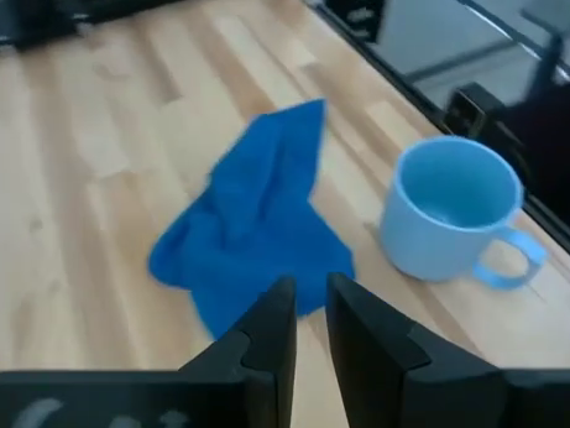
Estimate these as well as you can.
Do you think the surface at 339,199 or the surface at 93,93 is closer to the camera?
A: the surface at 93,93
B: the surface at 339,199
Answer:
B: the surface at 339,199
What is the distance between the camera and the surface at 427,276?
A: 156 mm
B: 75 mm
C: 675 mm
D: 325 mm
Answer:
D: 325 mm
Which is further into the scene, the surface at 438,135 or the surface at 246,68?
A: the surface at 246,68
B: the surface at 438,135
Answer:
A: the surface at 246,68
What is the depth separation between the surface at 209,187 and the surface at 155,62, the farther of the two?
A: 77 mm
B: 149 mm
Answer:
B: 149 mm
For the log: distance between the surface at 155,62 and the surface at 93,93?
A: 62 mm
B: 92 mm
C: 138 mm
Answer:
B: 92 mm
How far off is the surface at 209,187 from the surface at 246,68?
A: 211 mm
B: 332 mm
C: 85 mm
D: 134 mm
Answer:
A: 211 mm
